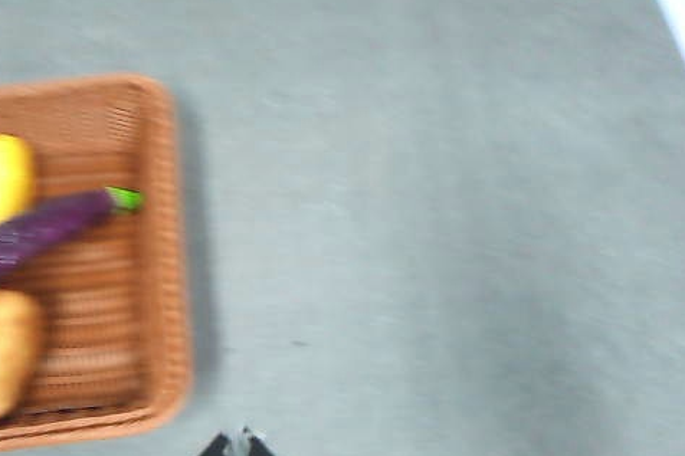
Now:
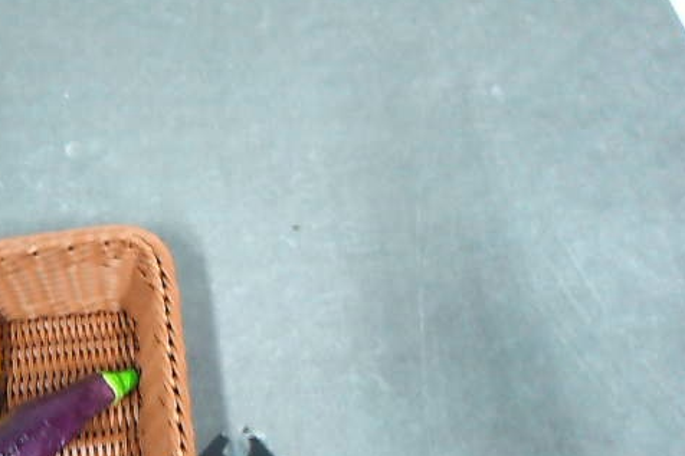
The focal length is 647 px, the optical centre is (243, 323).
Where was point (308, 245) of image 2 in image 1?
[287, 109]
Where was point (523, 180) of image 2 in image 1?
[475, 61]
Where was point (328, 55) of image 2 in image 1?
out of view
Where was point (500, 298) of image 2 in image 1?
[445, 153]
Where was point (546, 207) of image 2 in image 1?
[493, 83]
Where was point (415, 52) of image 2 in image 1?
out of view
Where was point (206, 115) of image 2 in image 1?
[207, 6]
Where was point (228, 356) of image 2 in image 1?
[214, 191]
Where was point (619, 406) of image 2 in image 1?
[537, 237]
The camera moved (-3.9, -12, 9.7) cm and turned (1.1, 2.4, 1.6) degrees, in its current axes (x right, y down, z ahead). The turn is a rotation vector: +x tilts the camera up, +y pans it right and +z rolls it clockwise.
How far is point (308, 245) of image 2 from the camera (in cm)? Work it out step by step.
In image 1: (287, 109)
Lens distortion: small
Without the rotation = (287, 109) rotated by (-1.1, -2.4, -1.6) degrees = (254, 122)
Shift in y = 122 - 245 = -123 px
Pixels from centre = 122 - 323 = -201 px
Depth = (focal length * move down - pixels from centre * move ahead) / shift = (647 * (-12) - (-201) * 9.7) / (-123) = (-7764 - (-1949.7)) / (-123) = -5814.3 / (-123) = 47.3 cm
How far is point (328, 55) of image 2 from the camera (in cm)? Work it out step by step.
In image 1: out of view, so can't triangulate
Depth: about 56.2 cm
